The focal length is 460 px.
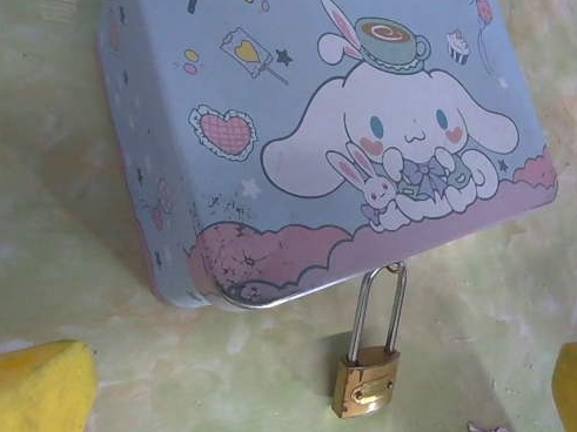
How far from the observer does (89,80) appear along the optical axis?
0.191 meters

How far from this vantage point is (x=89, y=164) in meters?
0.184

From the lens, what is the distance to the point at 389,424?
0.735ft

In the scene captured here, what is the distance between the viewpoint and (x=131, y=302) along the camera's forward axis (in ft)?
0.595

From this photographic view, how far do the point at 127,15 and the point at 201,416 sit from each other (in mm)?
146

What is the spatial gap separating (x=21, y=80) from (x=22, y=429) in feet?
0.475

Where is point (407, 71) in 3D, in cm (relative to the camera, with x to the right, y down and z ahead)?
(4.6, -5.6, 17.3)

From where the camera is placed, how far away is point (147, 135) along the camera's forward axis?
0.146 meters

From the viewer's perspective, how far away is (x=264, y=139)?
13.7 centimetres

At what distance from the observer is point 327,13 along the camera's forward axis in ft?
0.520

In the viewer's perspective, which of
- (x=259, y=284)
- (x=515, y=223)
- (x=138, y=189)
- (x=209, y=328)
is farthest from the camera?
(x=515, y=223)

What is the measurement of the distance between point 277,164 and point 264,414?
0.377 ft

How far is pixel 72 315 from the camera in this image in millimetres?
171

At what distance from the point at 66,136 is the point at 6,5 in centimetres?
5.7

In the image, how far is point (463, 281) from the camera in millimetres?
269

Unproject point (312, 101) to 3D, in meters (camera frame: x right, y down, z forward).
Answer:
(0.008, -0.037, 0.148)

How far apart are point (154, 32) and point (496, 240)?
246 mm

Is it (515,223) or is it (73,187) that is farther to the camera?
(515,223)

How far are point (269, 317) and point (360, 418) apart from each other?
0.215 ft

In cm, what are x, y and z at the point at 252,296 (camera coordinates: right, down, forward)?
(-0.9, 2.1, 12.4)

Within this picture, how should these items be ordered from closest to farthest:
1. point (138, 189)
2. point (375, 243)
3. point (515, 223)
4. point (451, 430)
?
1. point (375, 243)
2. point (138, 189)
3. point (451, 430)
4. point (515, 223)

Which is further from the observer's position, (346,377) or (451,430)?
(451,430)

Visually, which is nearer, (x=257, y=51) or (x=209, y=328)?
(x=257, y=51)
